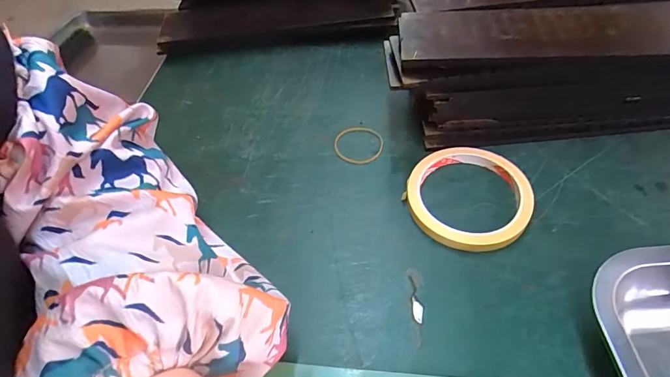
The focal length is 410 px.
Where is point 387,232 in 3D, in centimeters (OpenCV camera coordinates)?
(4.0, 3.4, 31.4)

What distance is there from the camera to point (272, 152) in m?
0.37

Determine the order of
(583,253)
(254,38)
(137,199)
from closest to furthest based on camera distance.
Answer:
(137,199) → (583,253) → (254,38)

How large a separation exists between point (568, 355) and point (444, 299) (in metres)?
0.08

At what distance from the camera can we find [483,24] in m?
0.32

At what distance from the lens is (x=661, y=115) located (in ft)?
1.16

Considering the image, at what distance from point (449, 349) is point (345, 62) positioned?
0.32m

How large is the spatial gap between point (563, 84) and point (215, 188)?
0.978 feet

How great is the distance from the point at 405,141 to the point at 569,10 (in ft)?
0.54

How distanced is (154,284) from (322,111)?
25.9 centimetres

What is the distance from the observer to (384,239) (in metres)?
0.31

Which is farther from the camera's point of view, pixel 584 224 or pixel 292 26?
pixel 292 26

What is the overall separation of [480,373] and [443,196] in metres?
0.14

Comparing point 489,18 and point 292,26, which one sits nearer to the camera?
point 489,18

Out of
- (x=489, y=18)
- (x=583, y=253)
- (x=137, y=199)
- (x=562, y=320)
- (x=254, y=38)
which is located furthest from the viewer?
(x=254, y=38)

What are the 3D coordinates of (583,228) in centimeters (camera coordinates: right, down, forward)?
(18.5, 3.0, 30.5)

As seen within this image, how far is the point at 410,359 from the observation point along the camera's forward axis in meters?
0.25

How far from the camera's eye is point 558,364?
245mm

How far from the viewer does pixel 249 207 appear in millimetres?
336

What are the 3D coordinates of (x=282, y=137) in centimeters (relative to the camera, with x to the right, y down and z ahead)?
(-4.9, -4.7, 38.4)

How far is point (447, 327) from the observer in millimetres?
265

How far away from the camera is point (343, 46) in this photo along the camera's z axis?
18.43 inches

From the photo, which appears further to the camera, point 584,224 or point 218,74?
point 218,74
